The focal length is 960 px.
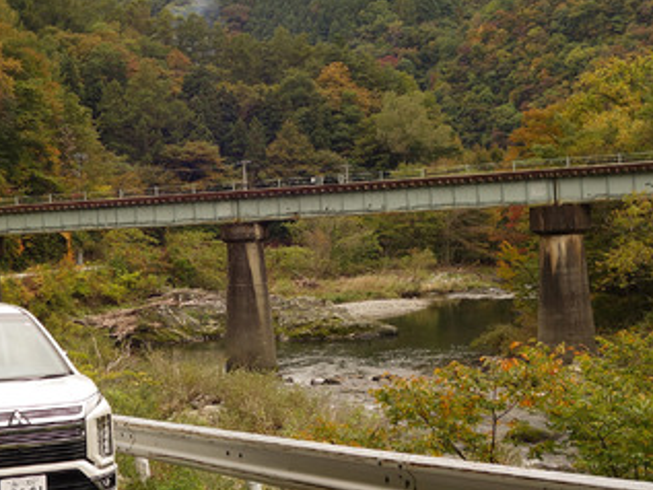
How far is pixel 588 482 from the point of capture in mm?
5952

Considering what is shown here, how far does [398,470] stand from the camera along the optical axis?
7219mm

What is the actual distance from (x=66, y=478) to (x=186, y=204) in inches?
1804

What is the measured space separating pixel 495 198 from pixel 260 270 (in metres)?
12.1

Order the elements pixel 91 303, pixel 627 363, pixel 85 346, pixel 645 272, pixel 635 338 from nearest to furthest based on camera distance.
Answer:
pixel 635 338
pixel 627 363
pixel 85 346
pixel 645 272
pixel 91 303

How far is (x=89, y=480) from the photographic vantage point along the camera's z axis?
302 inches

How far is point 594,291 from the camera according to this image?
4837cm

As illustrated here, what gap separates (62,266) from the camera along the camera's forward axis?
6482 cm

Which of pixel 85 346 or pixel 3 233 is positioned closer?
pixel 85 346

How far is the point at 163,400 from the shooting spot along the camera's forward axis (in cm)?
1790

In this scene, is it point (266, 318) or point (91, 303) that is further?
point (91, 303)

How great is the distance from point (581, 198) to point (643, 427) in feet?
124

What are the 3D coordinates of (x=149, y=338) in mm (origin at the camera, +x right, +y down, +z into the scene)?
(-10933, 5797, 58538)

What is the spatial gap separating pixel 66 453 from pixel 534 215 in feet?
134

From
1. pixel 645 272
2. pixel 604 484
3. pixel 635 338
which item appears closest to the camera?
pixel 604 484

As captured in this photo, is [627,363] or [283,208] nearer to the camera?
[627,363]

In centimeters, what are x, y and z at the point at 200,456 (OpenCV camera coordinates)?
(-119, 199, 906)

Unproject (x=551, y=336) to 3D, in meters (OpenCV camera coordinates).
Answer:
(9.67, 3.97, 43.77)

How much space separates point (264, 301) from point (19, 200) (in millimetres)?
30737

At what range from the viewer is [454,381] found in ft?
36.1

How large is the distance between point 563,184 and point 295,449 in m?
41.0

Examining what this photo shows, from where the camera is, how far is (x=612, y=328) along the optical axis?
4731 cm

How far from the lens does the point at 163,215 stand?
175 feet
